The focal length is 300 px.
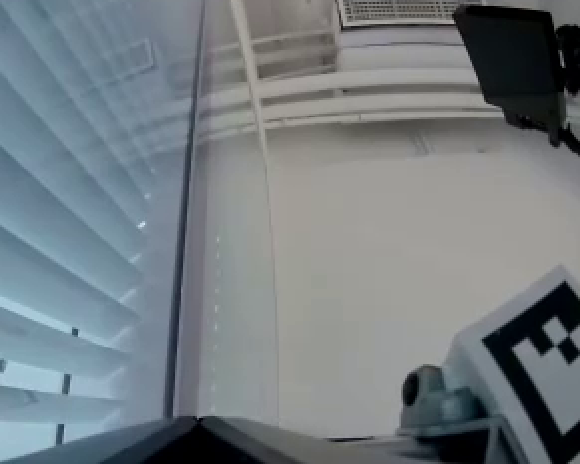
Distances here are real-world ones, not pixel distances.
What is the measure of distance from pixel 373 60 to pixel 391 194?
2.967ft

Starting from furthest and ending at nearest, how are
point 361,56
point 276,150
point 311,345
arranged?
point 276,150 → point 361,56 → point 311,345

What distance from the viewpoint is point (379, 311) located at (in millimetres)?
1732

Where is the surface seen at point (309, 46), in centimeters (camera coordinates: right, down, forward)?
(20.9, -134.9, 211.8)

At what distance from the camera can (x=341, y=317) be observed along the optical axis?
5.569ft

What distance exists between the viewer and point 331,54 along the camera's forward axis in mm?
2055

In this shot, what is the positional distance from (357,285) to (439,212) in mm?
833

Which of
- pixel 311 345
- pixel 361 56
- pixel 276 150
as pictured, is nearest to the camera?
pixel 311 345

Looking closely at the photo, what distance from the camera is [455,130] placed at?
101.32 inches

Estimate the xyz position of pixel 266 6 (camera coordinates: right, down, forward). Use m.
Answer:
(-0.071, -1.623, 1.957)

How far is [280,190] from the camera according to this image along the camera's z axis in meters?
2.172

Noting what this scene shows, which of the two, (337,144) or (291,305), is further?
(337,144)

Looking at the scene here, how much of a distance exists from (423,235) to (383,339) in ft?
2.437

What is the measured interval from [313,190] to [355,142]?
2.026 ft

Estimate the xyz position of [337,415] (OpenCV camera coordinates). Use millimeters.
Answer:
(290, 916, 1429)

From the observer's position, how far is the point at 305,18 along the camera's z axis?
207.5 cm

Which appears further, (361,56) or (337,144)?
(337,144)

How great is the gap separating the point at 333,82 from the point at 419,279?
4.348ft

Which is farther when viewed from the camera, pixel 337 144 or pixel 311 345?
pixel 337 144

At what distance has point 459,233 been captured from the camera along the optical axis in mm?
2031

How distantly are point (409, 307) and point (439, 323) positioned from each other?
0.196m

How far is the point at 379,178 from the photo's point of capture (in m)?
2.263

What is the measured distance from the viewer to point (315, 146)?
95.63 inches
